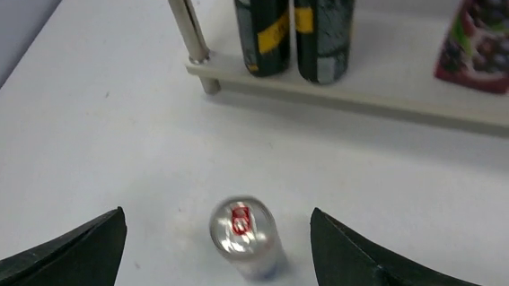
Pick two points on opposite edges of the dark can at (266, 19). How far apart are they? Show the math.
Real span ≈ 5.2 cm
Edge pixels: (237, 20), (289, 19)
Apparent span = √((289 - 237)² + (20 - 19)²) = 52 px
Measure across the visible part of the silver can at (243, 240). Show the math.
Real span ≈ 4.7 cm
Edge pixels: (221, 252), (274, 225)
Apparent span = √((274 - 221)² + (252 - 225)²) = 59 px
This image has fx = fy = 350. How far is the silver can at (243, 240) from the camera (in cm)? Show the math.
Distance = focal length × real span / apparent span = 350 × 4.7 / 59 = 27.9 cm
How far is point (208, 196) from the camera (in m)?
0.443
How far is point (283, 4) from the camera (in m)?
0.336
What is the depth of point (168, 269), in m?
0.415
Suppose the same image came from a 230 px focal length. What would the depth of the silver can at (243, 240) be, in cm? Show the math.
Distance = focal length × real span / apparent span = 230 × 4.7 / 59 = 18.3 cm
